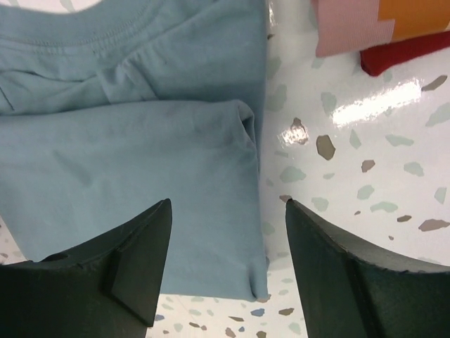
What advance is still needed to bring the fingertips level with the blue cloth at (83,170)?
Estimated 62 mm.
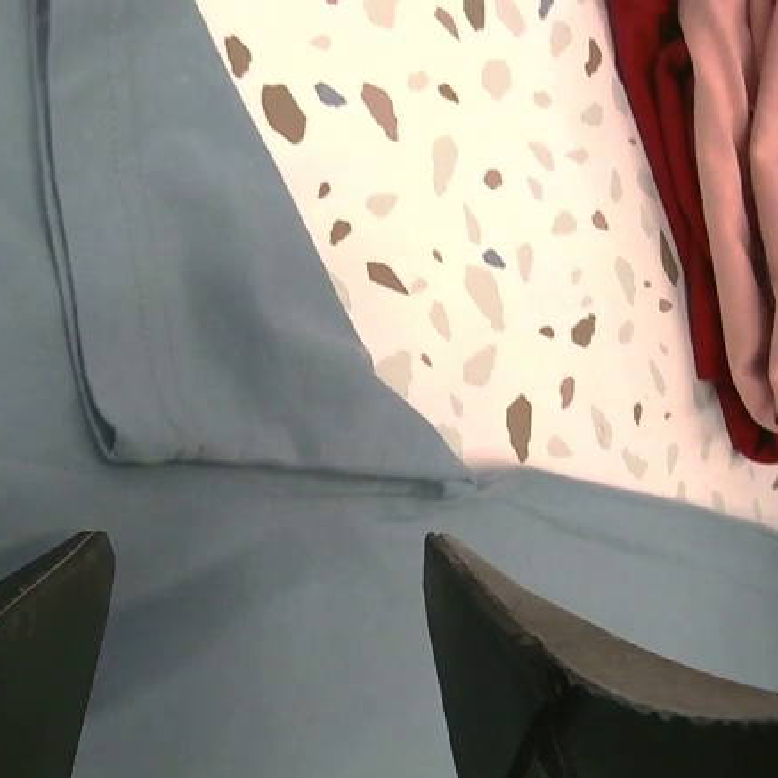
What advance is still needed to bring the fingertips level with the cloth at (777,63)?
Estimated 229 mm.
